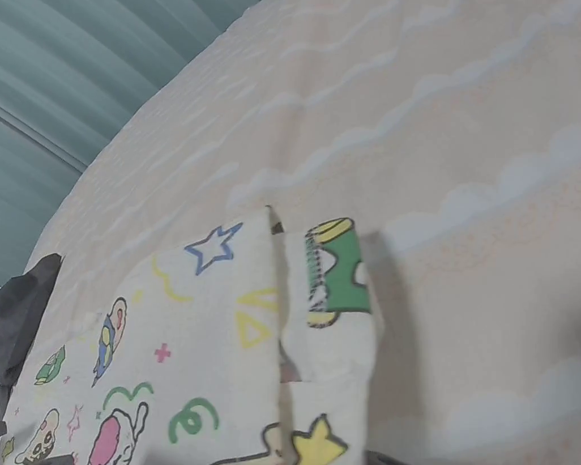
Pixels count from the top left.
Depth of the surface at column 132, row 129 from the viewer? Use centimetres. I'd estimate 84.6 cm.
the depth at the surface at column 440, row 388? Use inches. Around 3.3 in.
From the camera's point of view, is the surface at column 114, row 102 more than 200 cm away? No
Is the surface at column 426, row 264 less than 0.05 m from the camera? No
